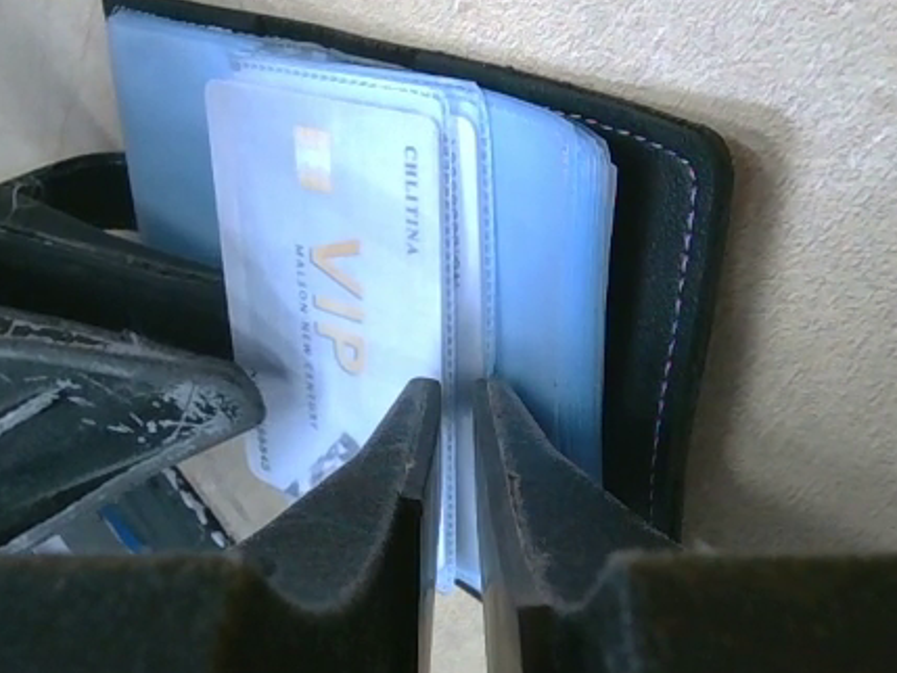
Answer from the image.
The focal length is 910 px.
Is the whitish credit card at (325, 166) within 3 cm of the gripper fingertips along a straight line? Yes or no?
no
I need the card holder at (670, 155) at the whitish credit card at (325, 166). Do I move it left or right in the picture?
left
